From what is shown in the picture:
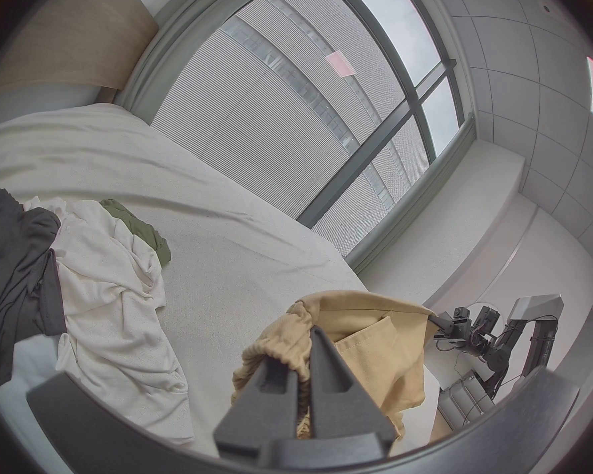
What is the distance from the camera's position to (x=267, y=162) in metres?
1.190

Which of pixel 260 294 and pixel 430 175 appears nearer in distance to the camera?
pixel 260 294

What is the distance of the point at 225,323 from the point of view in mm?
268

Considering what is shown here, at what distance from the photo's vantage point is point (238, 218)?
0.619 metres

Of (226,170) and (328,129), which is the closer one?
(226,170)

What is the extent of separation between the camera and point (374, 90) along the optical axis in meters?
1.089

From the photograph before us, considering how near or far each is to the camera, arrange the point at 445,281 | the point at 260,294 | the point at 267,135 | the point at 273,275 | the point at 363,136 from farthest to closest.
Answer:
the point at 445,281, the point at 363,136, the point at 267,135, the point at 273,275, the point at 260,294

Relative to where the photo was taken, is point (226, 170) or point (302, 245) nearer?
point (302, 245)

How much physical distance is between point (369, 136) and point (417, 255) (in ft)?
4.588

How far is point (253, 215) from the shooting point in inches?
30.25

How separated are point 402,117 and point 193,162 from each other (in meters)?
1.645

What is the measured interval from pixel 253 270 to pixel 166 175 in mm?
419

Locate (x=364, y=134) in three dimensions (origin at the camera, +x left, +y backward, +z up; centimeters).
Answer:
(-60.1, -131.8, 90.8)

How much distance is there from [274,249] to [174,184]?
16.07 inches

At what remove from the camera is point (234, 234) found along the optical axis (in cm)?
51.4

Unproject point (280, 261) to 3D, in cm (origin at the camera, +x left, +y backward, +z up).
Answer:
(5.7, -59.2, -8.3)

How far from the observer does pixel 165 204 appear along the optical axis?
1.199 ft

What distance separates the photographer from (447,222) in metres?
1.588

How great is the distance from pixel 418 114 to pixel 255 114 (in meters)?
1.596

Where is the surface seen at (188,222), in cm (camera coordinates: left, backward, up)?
(27.3, -39.1, 3.5)

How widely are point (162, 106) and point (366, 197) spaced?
1.760 metres

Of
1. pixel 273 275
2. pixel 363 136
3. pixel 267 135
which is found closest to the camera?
pixel 273 275

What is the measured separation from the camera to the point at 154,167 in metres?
0.438
